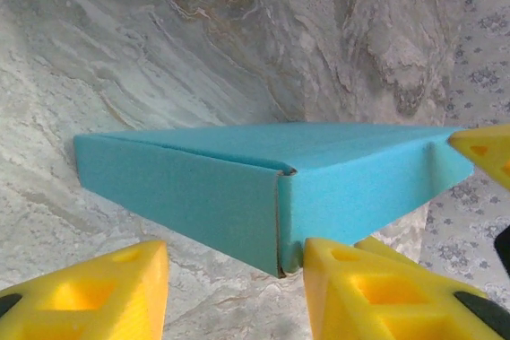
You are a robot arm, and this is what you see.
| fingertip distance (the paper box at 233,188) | 1.8 cm |
